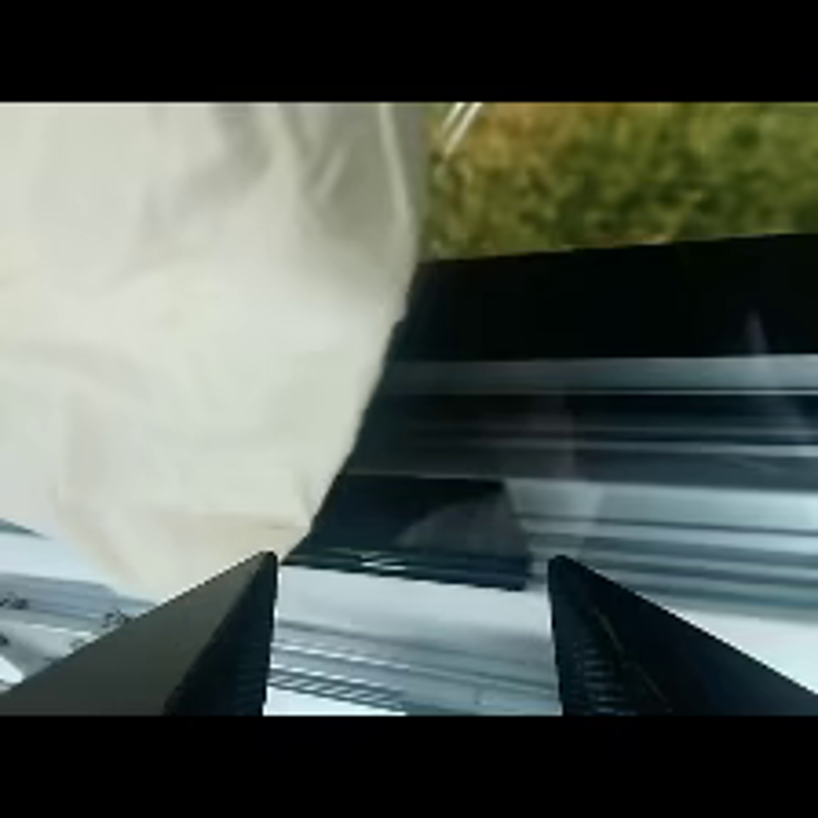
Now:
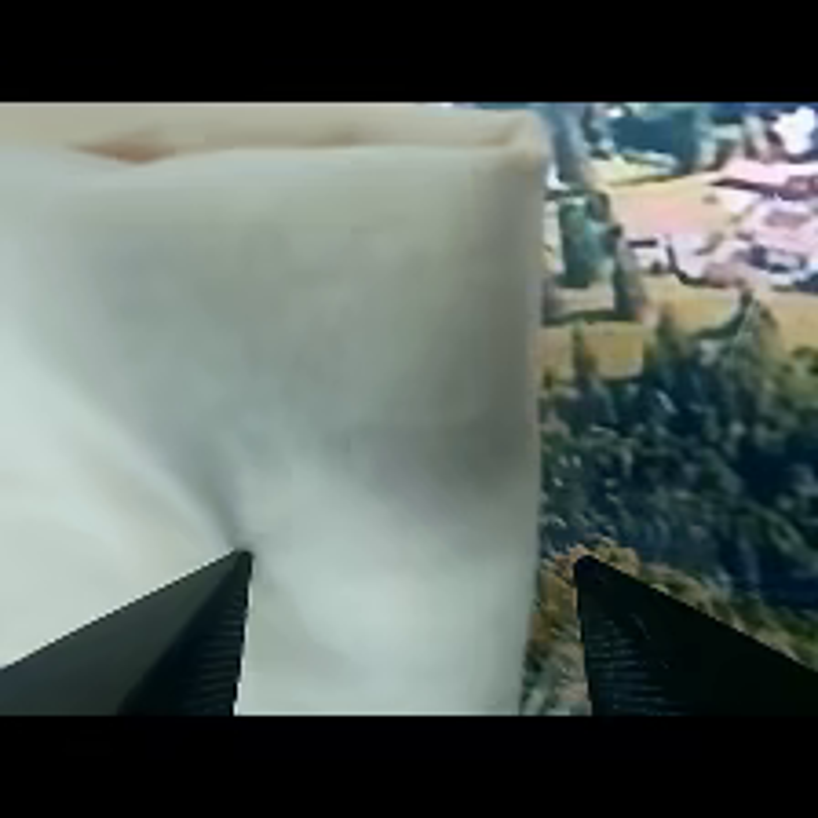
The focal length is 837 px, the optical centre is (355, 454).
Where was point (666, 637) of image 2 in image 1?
on the gripper
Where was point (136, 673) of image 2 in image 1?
on the gripper
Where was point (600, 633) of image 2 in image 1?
on the gripper
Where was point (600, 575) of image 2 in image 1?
on the gripper
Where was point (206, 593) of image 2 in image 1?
on the gripper
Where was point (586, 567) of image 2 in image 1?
on the gripper
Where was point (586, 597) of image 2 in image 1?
on the gripper
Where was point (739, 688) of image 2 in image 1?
on the gripper
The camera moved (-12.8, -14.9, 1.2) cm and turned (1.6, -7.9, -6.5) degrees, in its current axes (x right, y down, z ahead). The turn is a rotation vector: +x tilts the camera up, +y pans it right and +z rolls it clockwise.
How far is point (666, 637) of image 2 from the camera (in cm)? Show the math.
Match in image 1: it moves with the camera, so can't triangulate
Estimated depth ≈ 12.5 cm
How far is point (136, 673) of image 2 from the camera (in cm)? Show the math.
Match in image 1: it moves with the camera, so can't triangulate
Estimated depth ≈ 11.2 cm
